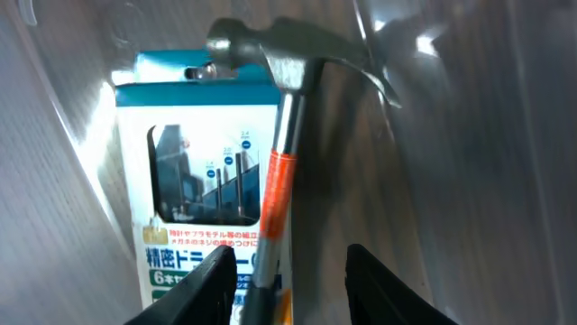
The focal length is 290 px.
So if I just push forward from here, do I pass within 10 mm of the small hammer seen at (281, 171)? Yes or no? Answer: no
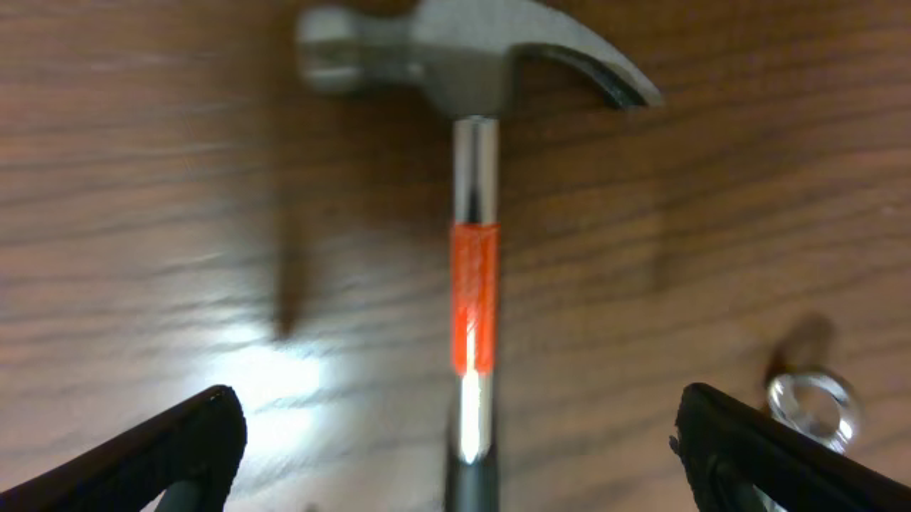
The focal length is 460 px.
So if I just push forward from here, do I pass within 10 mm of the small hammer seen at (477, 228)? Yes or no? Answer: no
